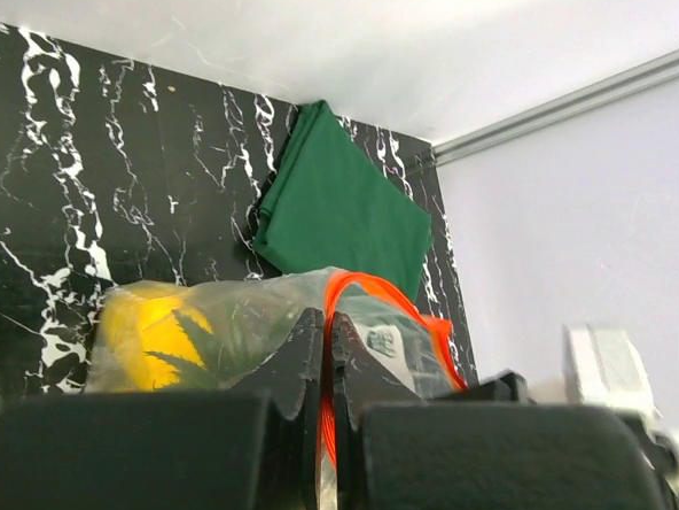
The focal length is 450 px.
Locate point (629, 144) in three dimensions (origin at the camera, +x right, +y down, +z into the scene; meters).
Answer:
(0.417, -0.159, 0.643)

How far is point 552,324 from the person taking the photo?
71.9cm

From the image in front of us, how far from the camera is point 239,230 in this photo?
44.5cm

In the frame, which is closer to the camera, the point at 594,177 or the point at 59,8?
the point at 59,8

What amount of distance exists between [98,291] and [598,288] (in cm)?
66.9

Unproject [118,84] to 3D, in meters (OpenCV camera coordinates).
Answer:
(-0.189, -0.145, 0.380)

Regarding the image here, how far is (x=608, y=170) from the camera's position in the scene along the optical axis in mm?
661

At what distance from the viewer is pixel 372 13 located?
393 mm

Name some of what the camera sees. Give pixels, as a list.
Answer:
- zip strip (326, 364)

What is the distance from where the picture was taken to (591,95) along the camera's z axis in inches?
25.89

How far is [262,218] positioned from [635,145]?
0.547 m

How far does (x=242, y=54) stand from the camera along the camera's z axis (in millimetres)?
419

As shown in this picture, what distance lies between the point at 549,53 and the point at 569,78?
109mm

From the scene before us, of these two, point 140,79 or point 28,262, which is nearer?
point 28,262

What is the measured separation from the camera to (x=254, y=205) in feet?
1.530

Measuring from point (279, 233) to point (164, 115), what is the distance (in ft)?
0.495

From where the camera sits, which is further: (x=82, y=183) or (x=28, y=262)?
(x=82, y=183)

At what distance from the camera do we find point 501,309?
770 mm
